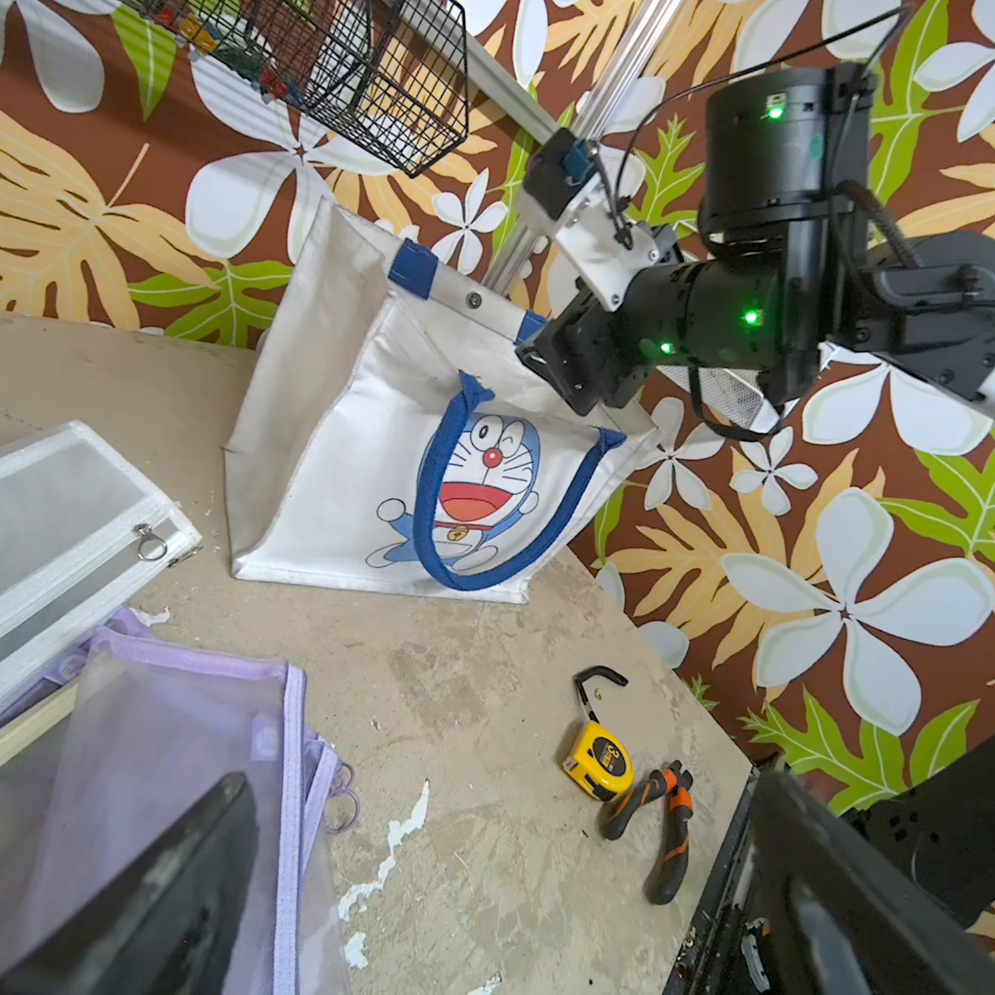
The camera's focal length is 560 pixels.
distance from fingertips to the canvas bag at (397, 412):
32.6 cm
